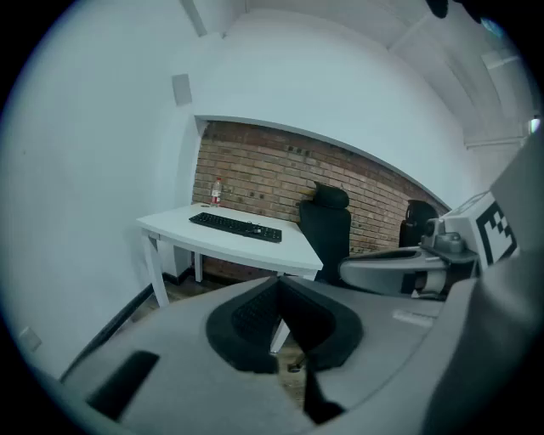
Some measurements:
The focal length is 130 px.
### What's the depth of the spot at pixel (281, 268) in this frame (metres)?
0.433 metres

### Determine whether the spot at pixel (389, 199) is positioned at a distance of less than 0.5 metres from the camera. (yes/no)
No

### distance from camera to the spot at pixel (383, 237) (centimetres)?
107.6 centimetres

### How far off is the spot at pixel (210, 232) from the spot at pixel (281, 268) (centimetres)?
31.8 centimetres

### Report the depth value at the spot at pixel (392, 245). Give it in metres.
1.099 metres

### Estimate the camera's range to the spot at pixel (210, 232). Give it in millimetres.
495 millimetres

